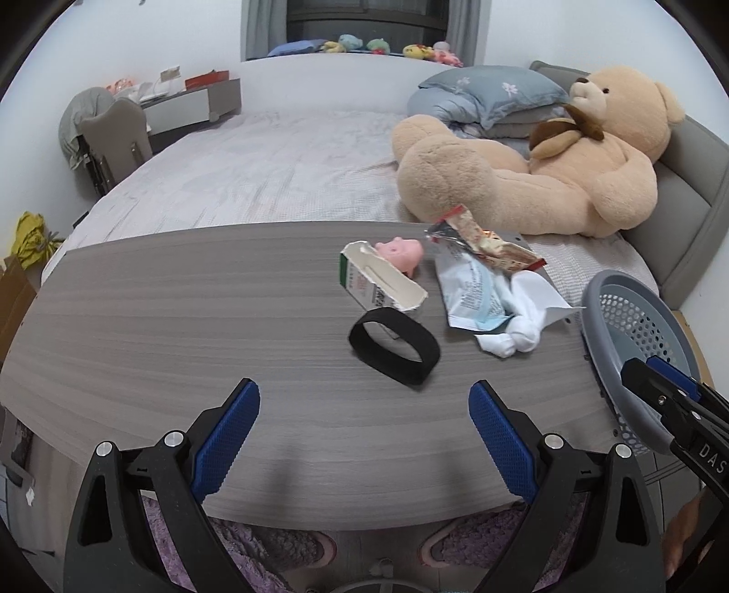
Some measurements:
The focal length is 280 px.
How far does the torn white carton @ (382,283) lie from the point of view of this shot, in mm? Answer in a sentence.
The estimated depth of the torn white carton @ (382,283) from the camera is 209 mm.
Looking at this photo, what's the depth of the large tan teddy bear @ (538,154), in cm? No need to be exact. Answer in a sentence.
The distance between the lens and the large tan teddy bear @ (538,154) is 62 cm.
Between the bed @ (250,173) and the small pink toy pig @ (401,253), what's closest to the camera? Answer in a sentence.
Of the bed @ (250,173) and the small pink toy pig @ (401,253), the one in front from the camera's view is the small pink toy pig.
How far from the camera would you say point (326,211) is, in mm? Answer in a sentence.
Point (326,211) appears at a camera distance of 527 mm.
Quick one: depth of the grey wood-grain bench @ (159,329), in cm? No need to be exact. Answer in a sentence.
The distance between the lens and the grey wood-grain bench @ (159,329) is 21 cm.
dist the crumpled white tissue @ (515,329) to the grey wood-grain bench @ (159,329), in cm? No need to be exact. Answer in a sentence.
The real-world distance between the crumpled white tissue @ (515,329) and the grey wood-grain bench @ (159,329) is approximately 31 cm.
